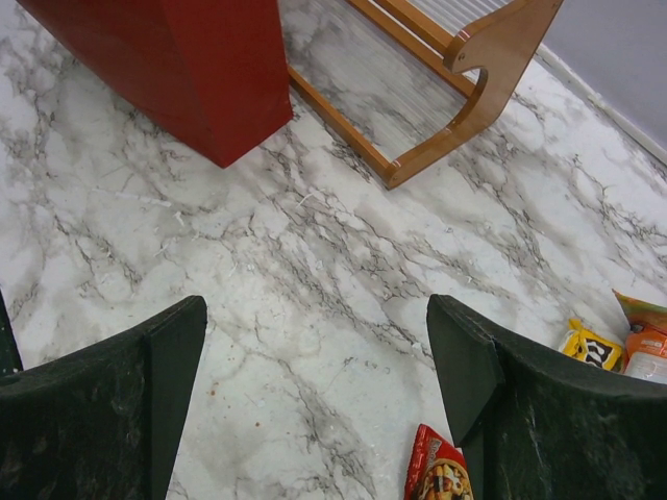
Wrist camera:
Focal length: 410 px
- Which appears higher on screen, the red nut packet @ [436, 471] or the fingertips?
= the fingertips
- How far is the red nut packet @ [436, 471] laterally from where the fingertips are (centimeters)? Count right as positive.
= 8.2
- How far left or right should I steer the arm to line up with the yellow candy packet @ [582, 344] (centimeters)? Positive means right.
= 23.4
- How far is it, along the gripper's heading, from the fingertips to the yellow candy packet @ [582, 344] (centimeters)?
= 8.7
